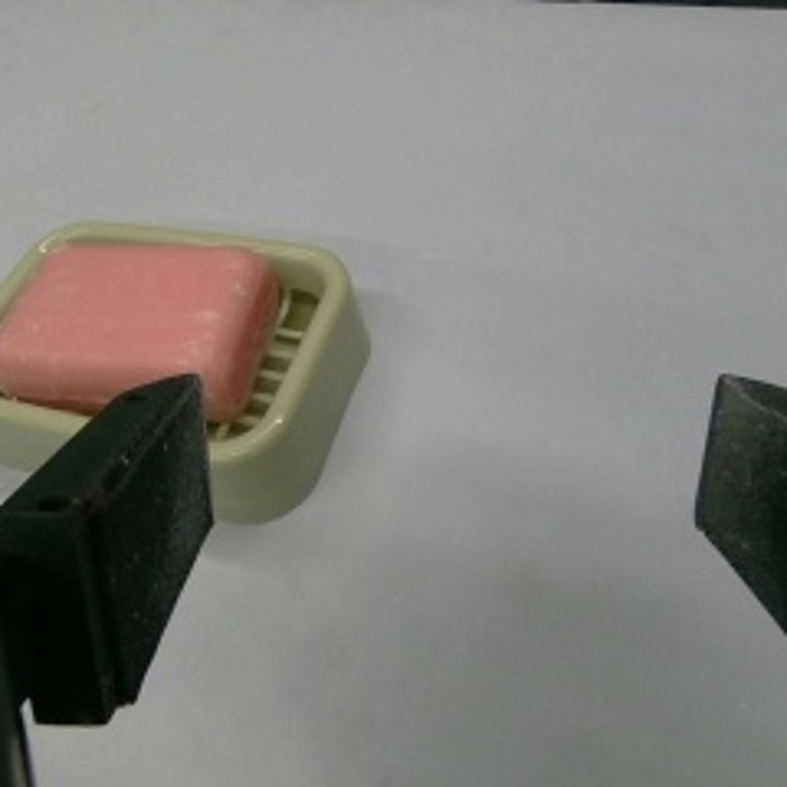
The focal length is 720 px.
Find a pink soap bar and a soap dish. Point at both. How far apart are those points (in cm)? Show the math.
Pink soap bar: pixel (129, 316), depth ~ 20.6 cm
Soap dish: pixel (267, 450), depth ~ 19.2 cm
Difference across the image ~ 5.7 cm
Depth difference = 20.6 - 19.2 = 1.4 cm
Total distance = sqrt(difference across the image**2 + depth difference**2) = sqrt(5.7**2 + 1.4**2) = 5.9 cm
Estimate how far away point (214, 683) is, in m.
0.186
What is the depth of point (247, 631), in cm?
19.3
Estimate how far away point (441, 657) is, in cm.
18.2
